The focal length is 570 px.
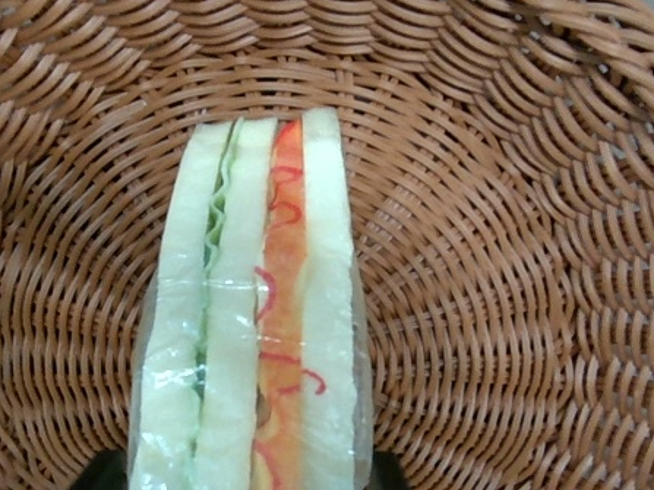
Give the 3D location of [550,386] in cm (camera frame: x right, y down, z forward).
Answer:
(8.4, 5.4, 21.6)

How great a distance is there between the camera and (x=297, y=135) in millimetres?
169

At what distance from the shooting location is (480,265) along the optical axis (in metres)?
0.207

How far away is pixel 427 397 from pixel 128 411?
11.6cm

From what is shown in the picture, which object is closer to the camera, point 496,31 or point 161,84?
point 496,31

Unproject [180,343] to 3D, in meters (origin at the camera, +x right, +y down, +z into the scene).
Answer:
(-0.034, 0.023, 0.130)

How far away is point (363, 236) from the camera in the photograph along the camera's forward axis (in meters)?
0.204

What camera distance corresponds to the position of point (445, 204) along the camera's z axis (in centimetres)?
20.3

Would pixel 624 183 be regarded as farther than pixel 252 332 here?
Yes

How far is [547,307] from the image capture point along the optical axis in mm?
211

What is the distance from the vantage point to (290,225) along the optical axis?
0.147 meters

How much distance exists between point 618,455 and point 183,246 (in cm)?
16.6

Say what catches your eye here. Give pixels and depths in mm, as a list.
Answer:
- sandwich [250, 357]: 127 mm

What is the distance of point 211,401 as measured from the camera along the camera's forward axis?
0.400 feet

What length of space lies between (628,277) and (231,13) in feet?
0.500

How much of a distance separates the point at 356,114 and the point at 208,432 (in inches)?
4.73

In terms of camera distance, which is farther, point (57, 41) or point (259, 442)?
point (57, 41)

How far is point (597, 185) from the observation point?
7.23 inches
